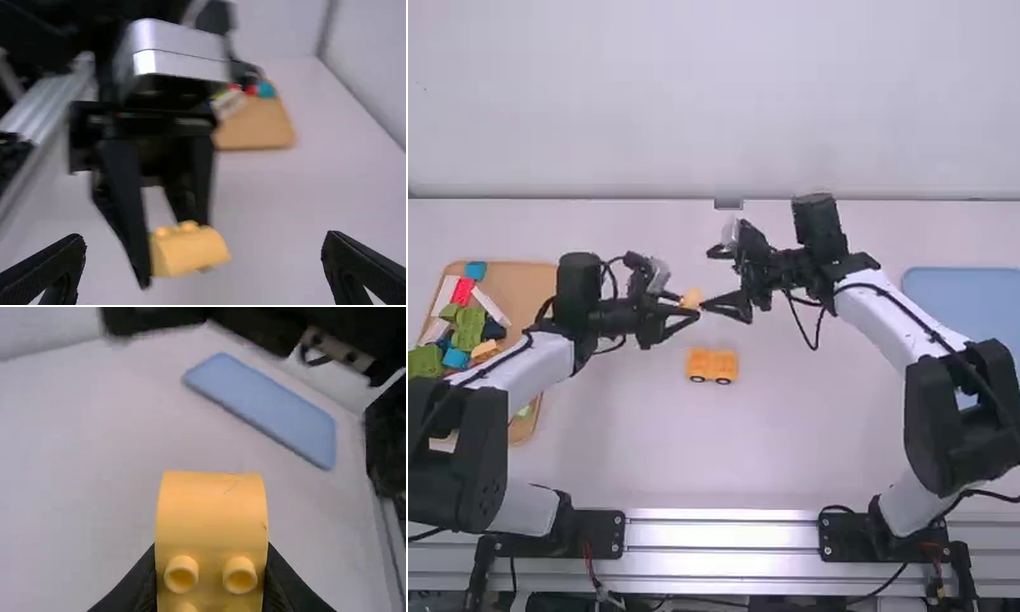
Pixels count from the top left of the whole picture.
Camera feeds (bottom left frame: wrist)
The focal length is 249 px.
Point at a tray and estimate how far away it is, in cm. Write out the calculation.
Position in the image: (260, 403)
Edge pixels: (199, 364), (336, 447)
Apparent span = √((336 - 199)² + (447 - 364)²) = 160 px
Physical span ≈ 40.7 cm
Depth = focal length · physical span / apparent span = 249 · 40.7 / 160 = 63.3 cm
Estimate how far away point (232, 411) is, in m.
0.550
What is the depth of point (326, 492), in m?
0.478
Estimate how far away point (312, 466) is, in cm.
52.4
